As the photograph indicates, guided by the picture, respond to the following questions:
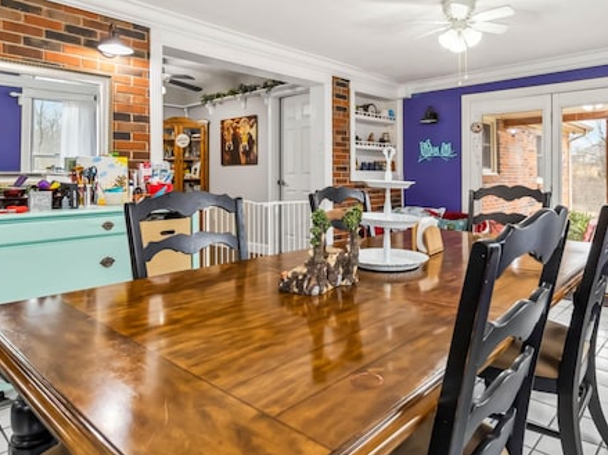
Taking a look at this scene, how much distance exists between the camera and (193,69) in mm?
6118

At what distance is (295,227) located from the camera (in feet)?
18.2

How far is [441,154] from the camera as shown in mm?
5354

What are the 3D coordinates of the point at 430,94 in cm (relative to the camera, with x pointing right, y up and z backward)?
(160, 168, -542)

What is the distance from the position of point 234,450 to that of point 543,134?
4818mm

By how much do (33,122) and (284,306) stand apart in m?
2.53

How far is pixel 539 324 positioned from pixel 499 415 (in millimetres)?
224

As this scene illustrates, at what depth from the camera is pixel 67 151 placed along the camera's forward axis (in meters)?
3.02

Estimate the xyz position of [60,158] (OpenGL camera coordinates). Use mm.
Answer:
(-1572, 456, -3004)

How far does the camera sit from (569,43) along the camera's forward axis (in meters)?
3.73

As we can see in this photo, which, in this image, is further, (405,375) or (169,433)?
(405,375)

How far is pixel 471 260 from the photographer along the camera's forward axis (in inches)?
26.3

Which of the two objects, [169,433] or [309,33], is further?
[309,33]

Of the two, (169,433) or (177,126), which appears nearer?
(169,433)

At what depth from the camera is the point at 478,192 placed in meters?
2.60

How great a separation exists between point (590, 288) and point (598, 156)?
3.50 metres

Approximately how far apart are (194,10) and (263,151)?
9.86 ft

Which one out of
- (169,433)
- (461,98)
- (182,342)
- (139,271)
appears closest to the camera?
(169,433)

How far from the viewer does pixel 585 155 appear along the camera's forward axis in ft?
13.7

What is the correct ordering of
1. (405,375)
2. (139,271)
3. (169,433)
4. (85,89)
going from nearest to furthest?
1. (169,433)
2. (405,375)
3. (139,271)
4. (85,89)

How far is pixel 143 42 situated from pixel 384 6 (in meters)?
1.75

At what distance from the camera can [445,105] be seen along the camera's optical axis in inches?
207

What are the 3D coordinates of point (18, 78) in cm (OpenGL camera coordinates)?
(-173, 92, -282)
